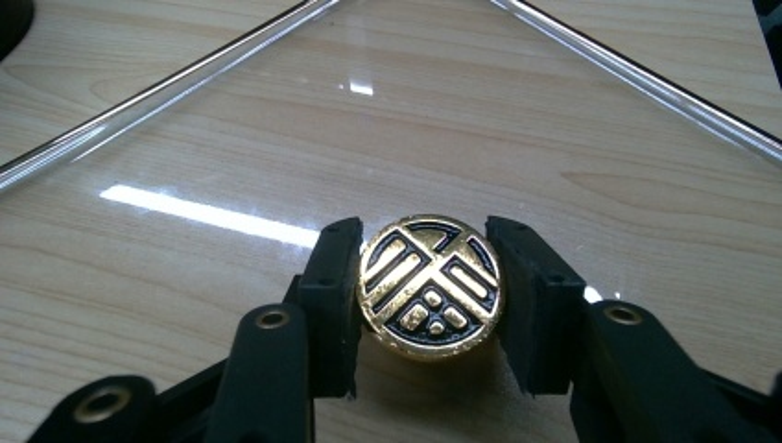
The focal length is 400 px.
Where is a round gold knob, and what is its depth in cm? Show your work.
Position in the image: (430, 288)
Edge pixels: (430, 216), (430, 359)
Size in pixels = 359 - 216 = 143 px
Real size ~ 2.9 cm
Distance from the camera = focal length * real size / size in pixels = 400 * 2.9 / 143 = 8.1 cm
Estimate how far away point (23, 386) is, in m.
0.104
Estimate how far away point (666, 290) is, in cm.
11.7
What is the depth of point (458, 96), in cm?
15.3
